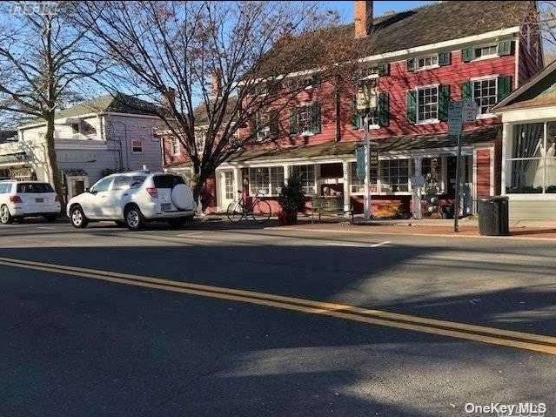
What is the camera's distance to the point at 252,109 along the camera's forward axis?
19281 mm

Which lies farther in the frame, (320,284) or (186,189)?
(186,189)

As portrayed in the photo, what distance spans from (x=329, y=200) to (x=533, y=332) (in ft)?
46.4

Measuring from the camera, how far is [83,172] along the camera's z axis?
32303 mm

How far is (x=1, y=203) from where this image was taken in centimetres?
2130

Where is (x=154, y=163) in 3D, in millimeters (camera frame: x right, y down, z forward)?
(-8974, -3286, 38274)

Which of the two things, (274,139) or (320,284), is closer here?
(320,284)

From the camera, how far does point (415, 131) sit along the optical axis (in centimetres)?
2077

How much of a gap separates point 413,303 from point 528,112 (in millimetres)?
11547

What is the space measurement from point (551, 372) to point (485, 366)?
458 mm

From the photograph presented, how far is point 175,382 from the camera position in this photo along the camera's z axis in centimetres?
400

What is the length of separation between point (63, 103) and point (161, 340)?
74.6 ft

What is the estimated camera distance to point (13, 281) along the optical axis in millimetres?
8043

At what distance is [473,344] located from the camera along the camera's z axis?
4.58 metres

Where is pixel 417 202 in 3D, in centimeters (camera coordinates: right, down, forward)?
(462, -20, 1749)

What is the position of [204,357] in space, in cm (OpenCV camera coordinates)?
(-63, 128, 453)

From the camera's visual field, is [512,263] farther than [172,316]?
Yes

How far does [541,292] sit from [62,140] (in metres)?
30.5

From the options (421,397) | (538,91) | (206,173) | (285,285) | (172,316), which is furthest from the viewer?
(206,173)

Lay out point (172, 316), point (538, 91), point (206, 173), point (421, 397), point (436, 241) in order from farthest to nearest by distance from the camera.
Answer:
point (206, 173)
point (538, 91)
point (436, 241)
point (172, 316)
point (421, 397)

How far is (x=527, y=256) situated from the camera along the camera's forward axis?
9.07 m

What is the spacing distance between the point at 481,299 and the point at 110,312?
4.28 metres

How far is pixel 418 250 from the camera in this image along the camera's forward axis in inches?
398
